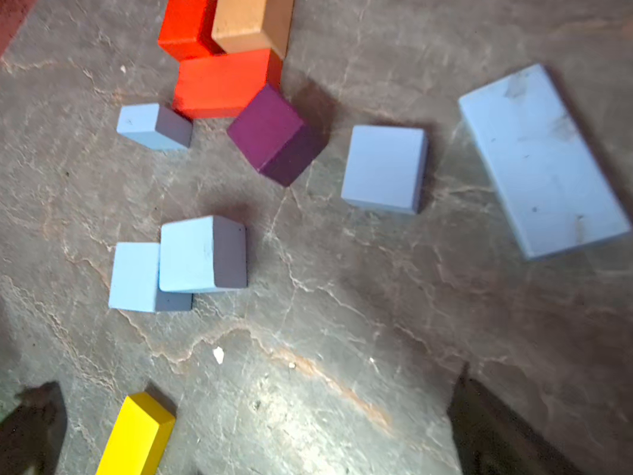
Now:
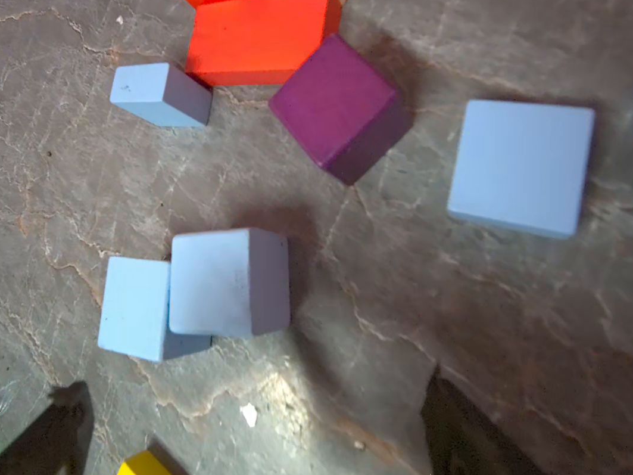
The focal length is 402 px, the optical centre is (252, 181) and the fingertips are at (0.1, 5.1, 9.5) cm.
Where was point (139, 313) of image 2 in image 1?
[137, 280]
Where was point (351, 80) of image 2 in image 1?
[277, 114]
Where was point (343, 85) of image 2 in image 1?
[272, 117]
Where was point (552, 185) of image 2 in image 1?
[400, 178]
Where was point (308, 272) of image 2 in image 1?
[259, 249]
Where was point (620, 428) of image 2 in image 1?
[446, 332]
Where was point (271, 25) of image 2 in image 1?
[231, 75]
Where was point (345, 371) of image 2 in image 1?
[283, 316]
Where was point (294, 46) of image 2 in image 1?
[245, 90]
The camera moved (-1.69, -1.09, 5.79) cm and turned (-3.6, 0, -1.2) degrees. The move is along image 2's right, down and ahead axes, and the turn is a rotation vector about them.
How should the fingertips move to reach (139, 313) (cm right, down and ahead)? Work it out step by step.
In image 1: (137, 280)
Lens distortion: small
Corrected for the turn = (137, 280) rotated by (3.6, 0, 1.2) degrees = (137, 251)
Disparity in y = 251 - 313 = -62 px
Pixels from centre = 251 - 181 = 70 px
Depth = (focal length · move down - pixels from centre · move ahead) / disparity = (402 · (-1.09) - 70 · 5.79) / (-62) = (-438.18 - 405.3) / (-62) = -843.48 / (-62) = 13.6 cm
Right of the camera ≈ -3.8 cm
Down from the camera ≈ 4.2 cm
From the fingertips = (right, down, depth) - fingertips = (-3.8, 4.2, 13.6) - (0.1, 5.1, 9.5) = (-3.9, -0.9, 4.1) cm
Between the fingers? no
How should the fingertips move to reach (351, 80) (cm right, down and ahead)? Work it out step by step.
In image 1: (277, 114)
Lens distortion: small
Corrected for the turn = (277, 114) rotated by (3.6, 0, 1.2) degrees = (279, 88)
Disparity in x = 279 - 351 = -72 px
Pixels from centre = 279 - 252 = 27 px
Depth = (focal length · move right - pixels from centre · move ahead) / disparity = (402 · (-1.69) - 27 · 5.79) / (-72) = (-679.38 - 156.33) / (-72) = -835.71 / (-72) = 11.6 cm
Right of the camera ≈ 2.9 cm
Down from the camera ≈ -2.7 cm
From the fingertips = (right, down, depth) - fingertips = (2.9, -2.7, 11.6) - (0.1, 5.1, 9.5) = (2.8, -7.8, 2.1) cm
Between the fingers? no
